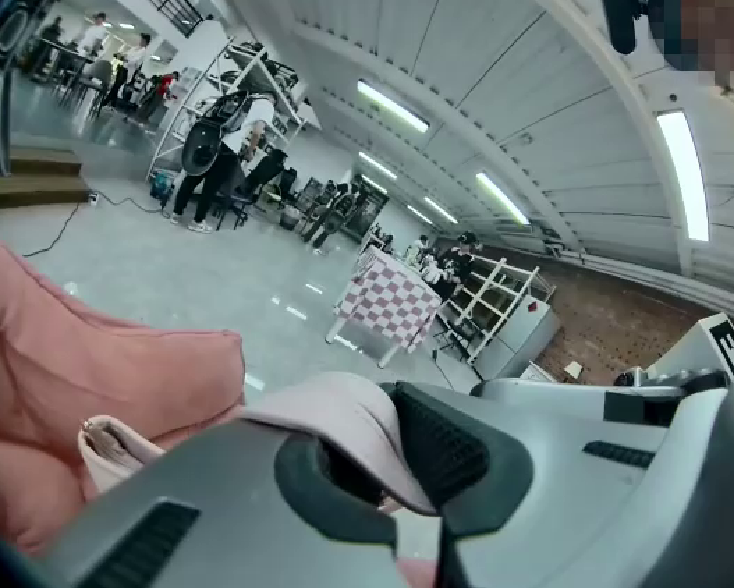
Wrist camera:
more distant of pixel 467,335 / pixel 376,96: Pixel 467,335
closer one (pixel 555,283, pixel 397,351): Pixel 397,351
range to pixel 524,128: 1.7 m
